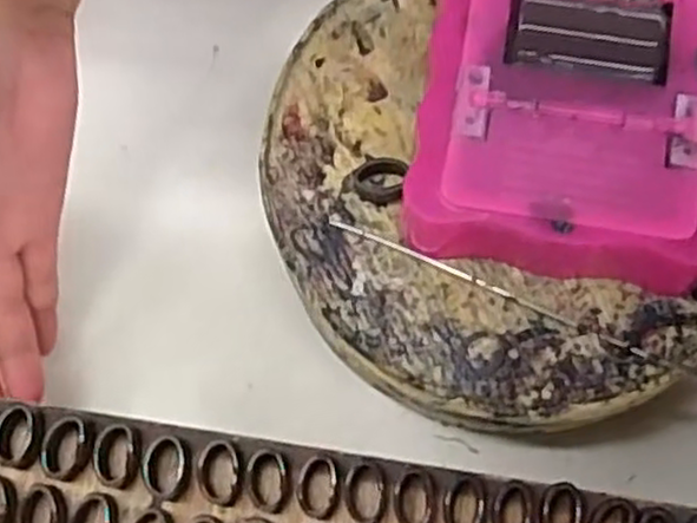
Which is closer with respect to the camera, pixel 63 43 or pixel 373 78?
pixel 63 43

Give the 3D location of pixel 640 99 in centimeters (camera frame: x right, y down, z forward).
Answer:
(9.9, -5.5, 28.3)

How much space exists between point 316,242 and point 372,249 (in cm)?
2.0

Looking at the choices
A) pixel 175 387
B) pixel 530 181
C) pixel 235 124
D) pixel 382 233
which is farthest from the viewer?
pixel 235 124

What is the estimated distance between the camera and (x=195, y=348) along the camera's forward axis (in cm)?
34.9

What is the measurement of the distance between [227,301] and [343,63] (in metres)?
0.108

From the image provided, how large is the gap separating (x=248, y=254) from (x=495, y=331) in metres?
0.116

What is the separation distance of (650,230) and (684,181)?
0.069ft

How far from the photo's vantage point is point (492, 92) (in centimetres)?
28.7

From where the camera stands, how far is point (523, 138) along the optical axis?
0.924 ft

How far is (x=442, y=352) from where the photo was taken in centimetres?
29.4

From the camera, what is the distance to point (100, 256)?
36.4 cm

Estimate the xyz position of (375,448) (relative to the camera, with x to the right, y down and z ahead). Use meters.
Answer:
(0.011, 0.074, 0.334)

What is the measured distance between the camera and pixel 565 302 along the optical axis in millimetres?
299

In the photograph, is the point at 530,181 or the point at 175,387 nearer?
the point at 530,181

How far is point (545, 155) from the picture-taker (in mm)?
280

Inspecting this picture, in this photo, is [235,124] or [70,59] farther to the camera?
[235,124]

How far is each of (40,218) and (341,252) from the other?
111 millimetres

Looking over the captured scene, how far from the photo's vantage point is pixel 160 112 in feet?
1.289

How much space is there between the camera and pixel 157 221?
367 millimetres

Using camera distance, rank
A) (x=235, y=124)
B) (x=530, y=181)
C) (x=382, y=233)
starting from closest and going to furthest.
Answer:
(x=530, y=181)
(x=382, y=233)
(x=235, y=124)

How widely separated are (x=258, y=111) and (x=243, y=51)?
3.9cm

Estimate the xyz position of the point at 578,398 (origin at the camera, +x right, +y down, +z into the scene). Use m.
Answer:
(0.079, 0.047, 0.287)
